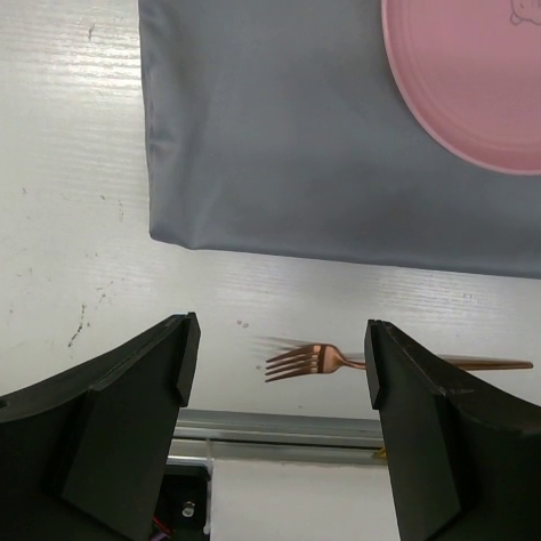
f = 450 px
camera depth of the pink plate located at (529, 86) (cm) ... 27
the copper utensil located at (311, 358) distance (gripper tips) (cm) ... 21
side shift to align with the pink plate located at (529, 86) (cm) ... right 15
